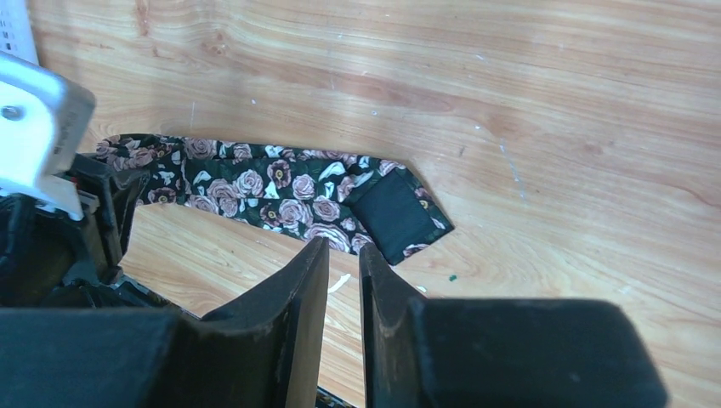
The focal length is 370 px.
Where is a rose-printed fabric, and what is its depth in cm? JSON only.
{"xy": [289, 190], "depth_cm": 28.2}
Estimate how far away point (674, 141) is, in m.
0.184
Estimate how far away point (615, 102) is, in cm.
19.1
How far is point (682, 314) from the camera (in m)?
0.201
